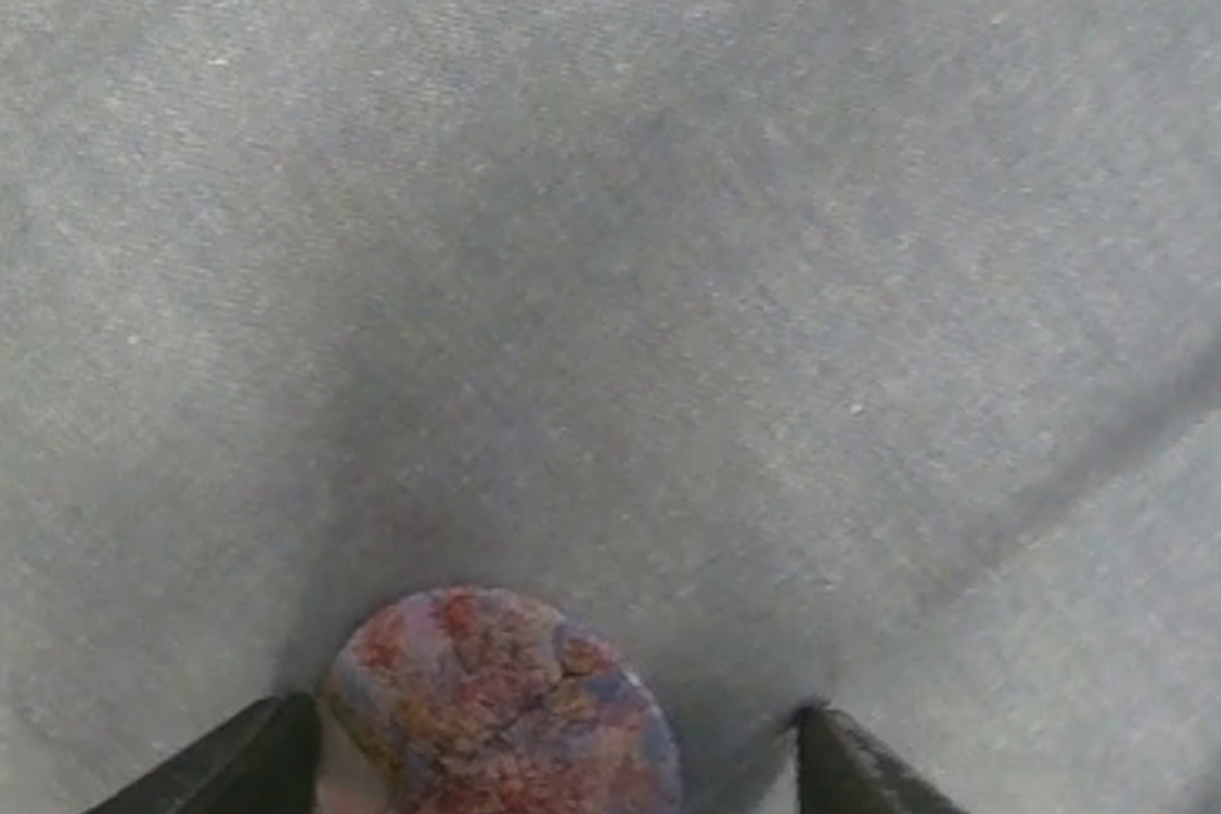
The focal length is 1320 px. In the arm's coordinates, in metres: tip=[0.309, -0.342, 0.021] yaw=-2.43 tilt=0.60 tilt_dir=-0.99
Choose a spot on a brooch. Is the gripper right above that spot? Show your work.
Brooch: pixel (502, 775)
Going straight down, the gripper lands at: (551, 731)
Offset right in the image ~ -0.006 m
Offset up in the image ~ -0.005 m
Image right, in the arm's axes = (cos(yaw), sin(yaw)) = (cos(-2.43), sin(-2.43)) = (-0.757, -0.653)
Image up, in the arm's axes = (-sin(yaw), cos(yaw)) = (0.653, -0.757)
Move = offset right * image right + offset up * image up = -0.006 * (-0.757, -0.653) + (-0.005) * (0.653, -0.757) = (0.001, 0.008) m
New position = tip + move = (0.309, -0.342) + (0.001, 0.008) = (0.310, -0.334) m
Distance to move = sqrt(0.001**2 + 0.008**2) = 0.008 m
Lined up (within 0.02 m)? 0.008 < 0.02, so yes
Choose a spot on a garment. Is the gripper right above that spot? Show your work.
Garment: pixel (940, 169)
Going straight down, the gripper lands at: (551, 731)
Offset right in the image ~ 0.042 m
Offset up in the image ~ 0.061 m
Image right, in the arm's axes = (cos(yaw), sin(yaw)) = (cos(-2.43), sin(-2.43)) = (-0.757, -0.653)
Image up, in the arm's axes = (-sin(yaw), cos(yaw)) = (0.653, -0.757)
Move = offset right * image right + offset up * image up = 0.042 * (-0.757, -0.653) + 0.061 * (0.653, -0.757) = (0.008, -0.074) m
New position = tip + move = (0.309, -0.342) + (0.008, -0.074) = (0.317, -0.416) m
Distance to move = sqrt(0.008**2 + (-0.074)**2) = 0.074 m
Lined up (within 0.02 m)? 0.074 >= 0.02, so no
